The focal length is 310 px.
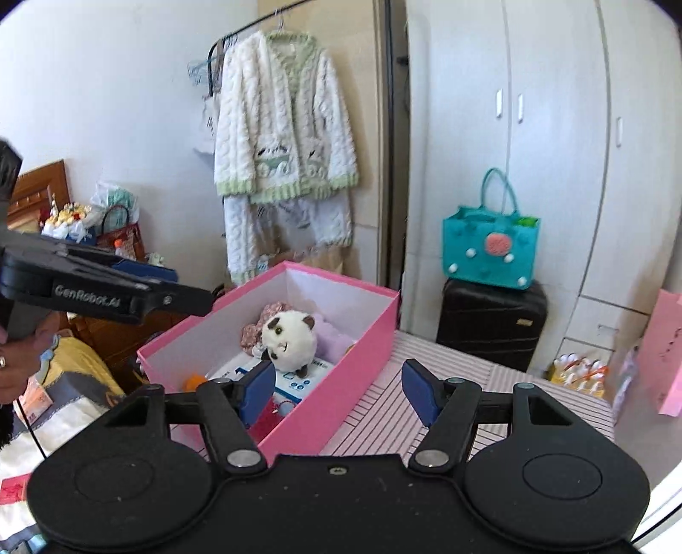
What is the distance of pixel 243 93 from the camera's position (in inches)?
33.11

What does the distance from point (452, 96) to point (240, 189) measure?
775mm

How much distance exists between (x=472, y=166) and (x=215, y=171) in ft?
2.796

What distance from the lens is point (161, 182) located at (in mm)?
1284

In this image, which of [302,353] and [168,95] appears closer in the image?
[302,353]

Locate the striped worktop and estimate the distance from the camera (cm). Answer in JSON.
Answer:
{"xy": [506, 376], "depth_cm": 42.6}

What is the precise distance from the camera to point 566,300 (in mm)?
944

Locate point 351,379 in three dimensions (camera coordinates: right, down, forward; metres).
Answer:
(0.017, 0.095, 0.356)

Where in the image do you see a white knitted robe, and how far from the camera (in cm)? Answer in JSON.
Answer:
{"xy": [281, 128], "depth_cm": 96.6}

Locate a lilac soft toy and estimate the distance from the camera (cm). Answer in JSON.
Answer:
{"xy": [332, 335], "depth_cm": 46.6}

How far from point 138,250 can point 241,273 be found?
0.458 metres

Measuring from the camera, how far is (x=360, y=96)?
112.8 cm

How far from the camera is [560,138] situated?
733 millimetres

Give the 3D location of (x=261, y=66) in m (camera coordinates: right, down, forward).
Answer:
(-0.251, -0.764, 0.838)

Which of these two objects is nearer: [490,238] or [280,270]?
[280,270]

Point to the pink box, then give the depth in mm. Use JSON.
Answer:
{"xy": [362, 341], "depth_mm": 348}

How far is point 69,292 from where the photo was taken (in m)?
0.108

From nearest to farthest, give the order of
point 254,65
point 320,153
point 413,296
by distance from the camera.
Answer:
point 254,65
point 320,153
point 413,296

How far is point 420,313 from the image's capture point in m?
1.316

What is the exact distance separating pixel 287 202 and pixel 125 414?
1.508m

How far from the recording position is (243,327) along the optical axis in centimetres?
47.2
